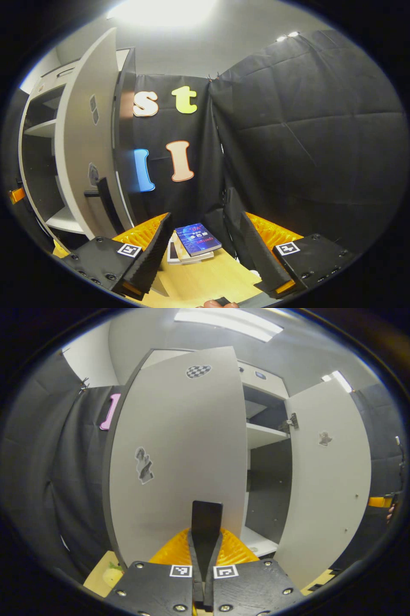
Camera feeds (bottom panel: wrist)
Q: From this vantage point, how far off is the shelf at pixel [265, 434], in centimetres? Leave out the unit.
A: 38.2
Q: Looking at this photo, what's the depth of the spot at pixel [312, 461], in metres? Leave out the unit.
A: 0.288
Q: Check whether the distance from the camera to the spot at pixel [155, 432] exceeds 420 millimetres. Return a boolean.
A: false
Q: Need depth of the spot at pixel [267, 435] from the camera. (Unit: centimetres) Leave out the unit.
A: 39.3
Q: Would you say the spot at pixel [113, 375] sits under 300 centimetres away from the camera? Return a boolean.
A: true
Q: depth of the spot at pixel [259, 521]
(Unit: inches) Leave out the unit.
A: 19.4
